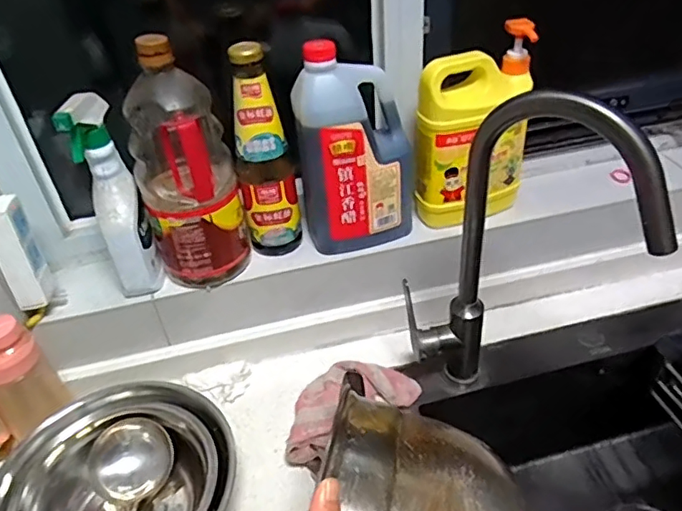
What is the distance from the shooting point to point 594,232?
0.836 meters

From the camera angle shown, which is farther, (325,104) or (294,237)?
(294,237)

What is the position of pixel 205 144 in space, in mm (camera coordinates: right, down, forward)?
(-150, -122, 616)

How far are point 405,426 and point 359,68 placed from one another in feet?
1.369

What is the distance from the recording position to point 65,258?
73.0cm

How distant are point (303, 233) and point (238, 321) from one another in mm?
156

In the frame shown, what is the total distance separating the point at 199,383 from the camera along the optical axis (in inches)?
27.90

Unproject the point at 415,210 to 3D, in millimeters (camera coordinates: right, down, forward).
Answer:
(104, -62, 773)

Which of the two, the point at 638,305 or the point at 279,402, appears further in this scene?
the point at 638,305

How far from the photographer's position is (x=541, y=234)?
0.869m

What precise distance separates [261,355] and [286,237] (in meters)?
0.174

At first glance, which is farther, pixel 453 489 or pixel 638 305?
pixel 638 305

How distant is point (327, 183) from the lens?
0.671 m

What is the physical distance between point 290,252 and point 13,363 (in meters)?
0.343

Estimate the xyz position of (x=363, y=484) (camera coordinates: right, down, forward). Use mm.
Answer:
(15, 153, 374)

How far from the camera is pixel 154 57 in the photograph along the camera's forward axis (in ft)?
1.858

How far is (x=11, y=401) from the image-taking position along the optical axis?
61.1cm

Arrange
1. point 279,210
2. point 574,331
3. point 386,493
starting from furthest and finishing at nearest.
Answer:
point 574,331
point 279,210
point 386,493

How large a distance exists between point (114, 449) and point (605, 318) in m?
0.664

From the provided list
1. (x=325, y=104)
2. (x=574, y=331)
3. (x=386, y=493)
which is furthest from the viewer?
(x=574, y=331)

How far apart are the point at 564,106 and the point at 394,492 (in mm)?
330

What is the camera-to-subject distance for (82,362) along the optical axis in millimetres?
721

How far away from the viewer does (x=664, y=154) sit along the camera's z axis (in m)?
0.845
